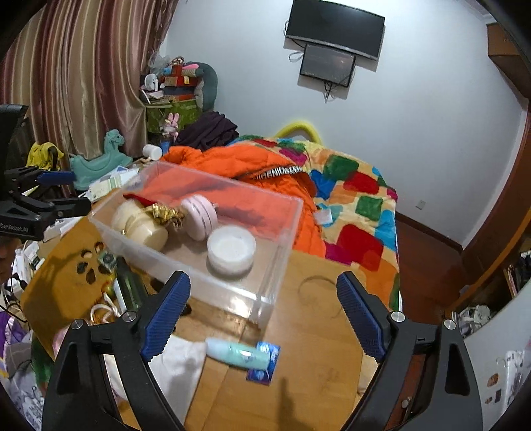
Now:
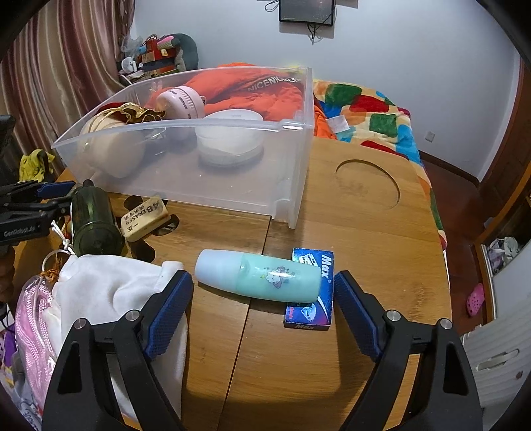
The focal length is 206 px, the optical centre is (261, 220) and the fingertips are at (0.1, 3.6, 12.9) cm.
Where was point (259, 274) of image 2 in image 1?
[238, 354]
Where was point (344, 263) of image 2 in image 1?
[287, 352]
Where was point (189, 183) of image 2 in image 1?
[199, 282]
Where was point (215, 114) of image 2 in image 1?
[224, 230]
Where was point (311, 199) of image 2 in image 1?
[277, 306]
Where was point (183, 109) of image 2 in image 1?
[200, 221]
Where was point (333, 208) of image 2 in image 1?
[289, 315]
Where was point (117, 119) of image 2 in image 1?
[147, 216]
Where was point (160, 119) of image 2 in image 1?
[180, 223]
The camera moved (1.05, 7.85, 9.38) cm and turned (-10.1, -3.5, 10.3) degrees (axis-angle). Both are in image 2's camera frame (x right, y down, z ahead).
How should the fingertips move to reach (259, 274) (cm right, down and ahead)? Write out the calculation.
In image 1: (238, 354)
Lens distortion: too large to triangulate
Depth ≈ 10.6 cm
Right of the camera = (x − centre x) × depth / focal length = (259 − 261) × 10.6 / 206 = -0.1 cm
Down from the camera = (y − centre y) × depth / focal length = (274 − 220) × 10.6 / 206 = 2.8 cm
From the fingertips = (right, down, depth) − fingertips = (-0.1, 2.8, 10.6) − (0.1, 3.6, 12.9) = (-0.2, -0.8, -2.3) cm
Is that point where the fingertips would close? maybe
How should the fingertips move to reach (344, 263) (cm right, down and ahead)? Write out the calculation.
In image 1: (287, 352)
Lens distortion: too large to triangulate
Depth ≈ 12.8 cm
Right of the camera ≈ 5.6 cm
Down from the camera ≈ 2.9 cm
From the fingertips = (right, down, depth) − fingertips = (5.6, 2.9, 12.8) − (0.1, 3.6, 12.9) = (5.5, -0.7, -0.1) cm
Is that point where the fingertips would close? no
